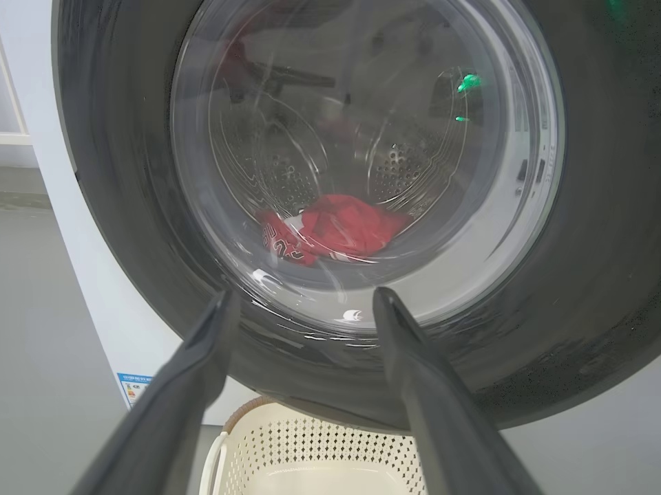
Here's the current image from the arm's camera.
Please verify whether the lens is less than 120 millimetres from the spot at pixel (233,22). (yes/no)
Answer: No.
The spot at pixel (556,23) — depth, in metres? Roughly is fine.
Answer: 0.24
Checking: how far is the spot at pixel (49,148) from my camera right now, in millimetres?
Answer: 307
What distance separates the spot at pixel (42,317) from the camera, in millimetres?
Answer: 733
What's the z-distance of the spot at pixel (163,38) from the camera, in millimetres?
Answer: 265
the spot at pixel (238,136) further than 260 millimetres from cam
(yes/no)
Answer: Yes.
